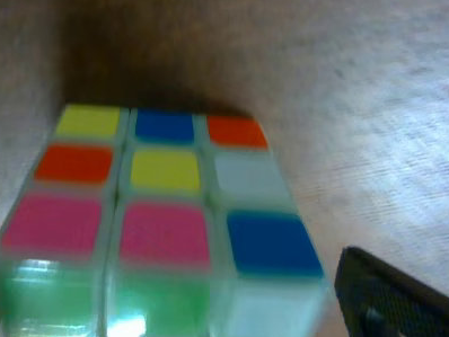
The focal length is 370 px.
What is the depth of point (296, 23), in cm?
9.3
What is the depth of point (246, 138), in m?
0.095
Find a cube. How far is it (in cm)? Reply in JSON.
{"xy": [275, 281], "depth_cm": 5.8}
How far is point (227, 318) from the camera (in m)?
0.060
